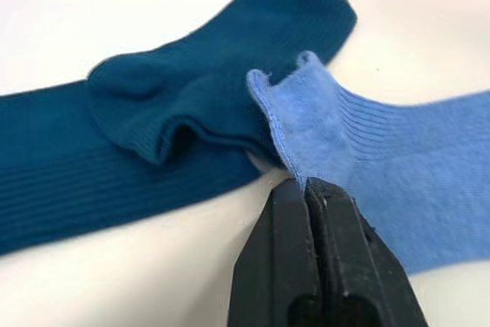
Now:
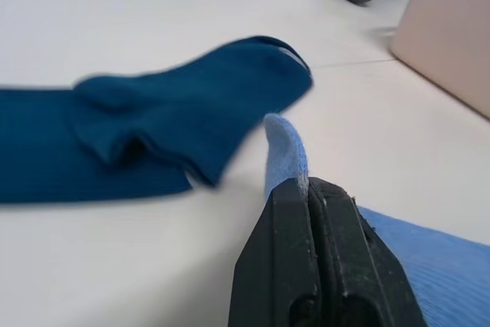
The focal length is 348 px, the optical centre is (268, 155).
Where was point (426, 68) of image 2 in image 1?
out of view
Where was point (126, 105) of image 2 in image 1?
[156, 86]
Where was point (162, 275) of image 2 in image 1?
hidden
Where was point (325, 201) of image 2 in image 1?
on the gripper
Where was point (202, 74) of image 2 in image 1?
[230, 30]
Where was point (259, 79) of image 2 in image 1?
[297, 23]
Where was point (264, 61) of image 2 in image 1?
[296, 0]
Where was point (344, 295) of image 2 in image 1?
on the gripper
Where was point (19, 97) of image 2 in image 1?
[30, 103]
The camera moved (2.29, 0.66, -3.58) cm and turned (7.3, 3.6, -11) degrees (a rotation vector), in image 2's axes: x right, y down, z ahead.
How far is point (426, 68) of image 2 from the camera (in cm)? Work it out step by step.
Match in image 1: out of view, so can't triangulate
Depth ≈ 37.3 cm
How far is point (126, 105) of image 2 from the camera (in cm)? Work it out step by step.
Match in image 1: (156, 86)
Lens distortion: small
Corrected for the turn = (156, 86) rotated by (-7.3, -3.6, 11) degrees = (145, 108)
Shift in x = 145 - 126 = 19 px
Pixels from centre = 145 - 268 = -123 px
Depth = (focal length · move right - pixels from centre · move ahead) / shift = (348 · 2.29 - (-123) · (-3.58)) / 19 = (796.92 - 440.34) / 19 = 356.58 / 19 = 18.8 cm
